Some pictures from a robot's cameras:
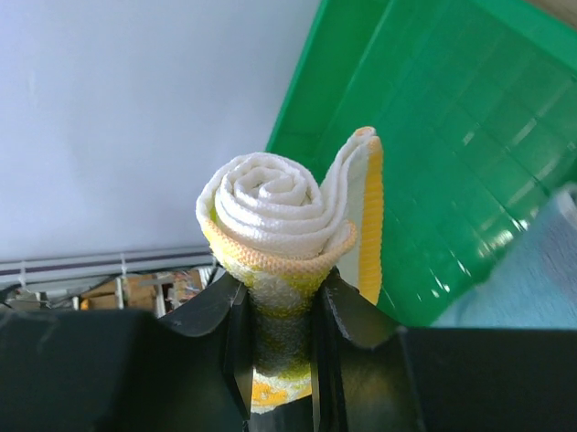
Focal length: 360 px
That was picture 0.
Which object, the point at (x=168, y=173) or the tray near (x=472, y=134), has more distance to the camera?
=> The point at (x=168, y=173) is further away.
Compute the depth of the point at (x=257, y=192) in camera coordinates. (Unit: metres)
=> That's 0.115 m.
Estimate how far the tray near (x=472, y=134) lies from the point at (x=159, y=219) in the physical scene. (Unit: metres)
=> About 0.427 m.
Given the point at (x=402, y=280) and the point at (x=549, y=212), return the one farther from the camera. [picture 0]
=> I'd go with the point at (x=402, y=280).
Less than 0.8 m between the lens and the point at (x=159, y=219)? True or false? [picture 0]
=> True
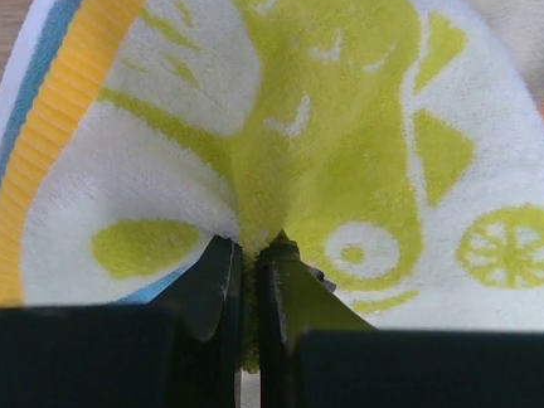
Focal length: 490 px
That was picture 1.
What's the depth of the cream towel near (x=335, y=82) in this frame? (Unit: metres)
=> Depth: 0.131 m.
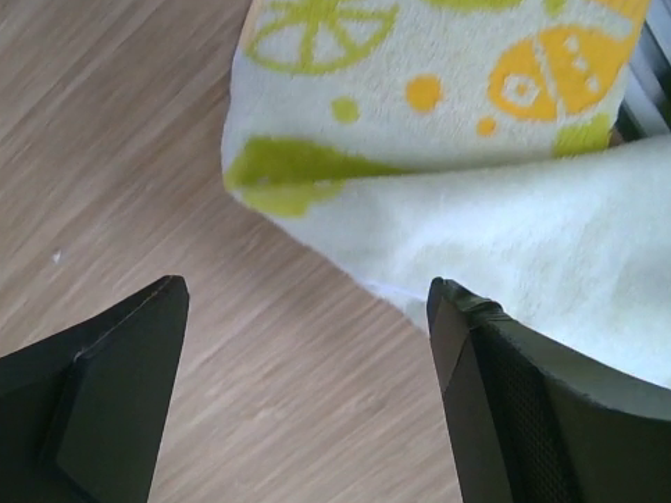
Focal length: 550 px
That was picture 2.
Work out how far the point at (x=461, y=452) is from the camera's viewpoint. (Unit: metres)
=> Depth: 0.122 m.
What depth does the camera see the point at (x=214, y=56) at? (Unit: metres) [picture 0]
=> It's roughly 0.345 m from the lens.
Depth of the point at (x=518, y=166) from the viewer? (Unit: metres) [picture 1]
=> 0.148 m from the camera.
